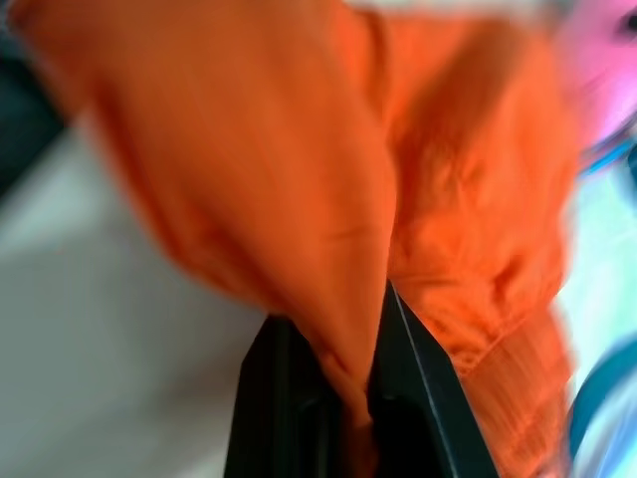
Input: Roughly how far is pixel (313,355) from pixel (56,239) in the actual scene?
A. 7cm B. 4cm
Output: A
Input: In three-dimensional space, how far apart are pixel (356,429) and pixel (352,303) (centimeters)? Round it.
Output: 2cm.
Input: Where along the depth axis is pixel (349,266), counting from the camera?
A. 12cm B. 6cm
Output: B
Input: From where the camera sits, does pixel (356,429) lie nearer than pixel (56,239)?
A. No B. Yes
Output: B
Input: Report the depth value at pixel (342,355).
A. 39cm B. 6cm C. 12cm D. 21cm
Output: B
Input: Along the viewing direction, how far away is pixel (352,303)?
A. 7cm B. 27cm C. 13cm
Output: A
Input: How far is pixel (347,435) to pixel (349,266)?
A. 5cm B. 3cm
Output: B
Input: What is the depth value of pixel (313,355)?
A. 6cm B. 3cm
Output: A
